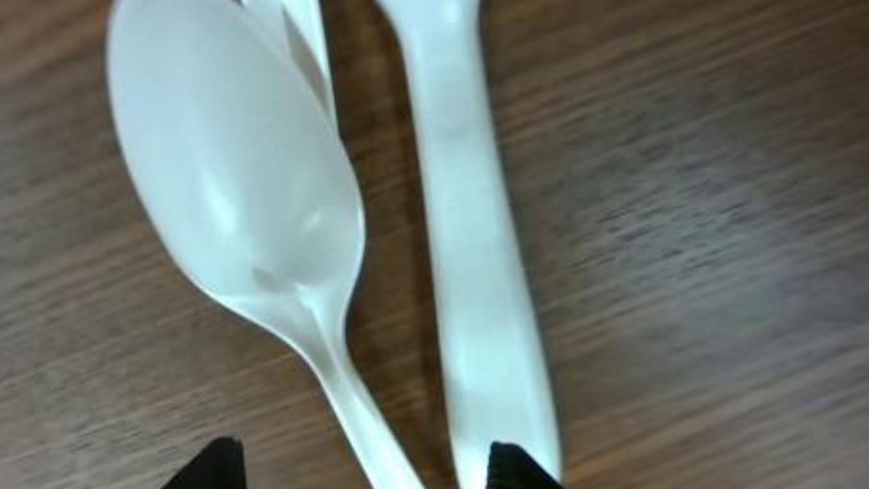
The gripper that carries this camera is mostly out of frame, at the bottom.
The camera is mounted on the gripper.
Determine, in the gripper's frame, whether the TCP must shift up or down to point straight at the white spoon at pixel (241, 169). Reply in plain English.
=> To aim directly at the white spoon at pixel (241, 169), the end effector must shift, in its own frame, up.
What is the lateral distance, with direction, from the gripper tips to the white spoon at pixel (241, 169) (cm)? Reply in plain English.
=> Laterally, the white spoon at pixel (241, 169) lies away from the gripper tips by 2.0 centimetres to the left.
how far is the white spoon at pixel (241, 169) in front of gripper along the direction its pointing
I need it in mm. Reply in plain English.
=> In the pointing direction, the distance still to close between the jaws and the white spoon at pixel (241, 169) is 26 millimetres.
